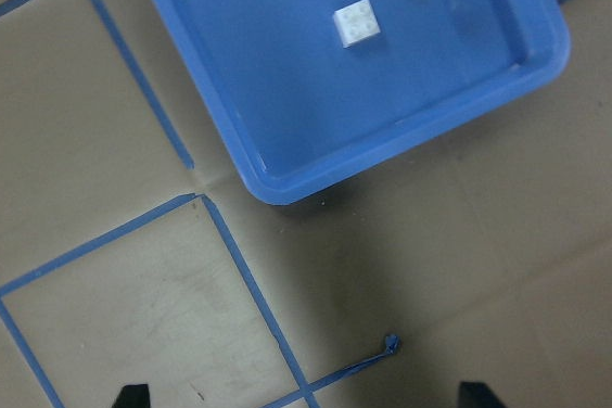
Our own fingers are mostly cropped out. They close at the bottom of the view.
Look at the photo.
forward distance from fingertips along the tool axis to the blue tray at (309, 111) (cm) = 35.2
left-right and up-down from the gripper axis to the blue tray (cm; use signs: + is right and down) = +2.6, -11.4
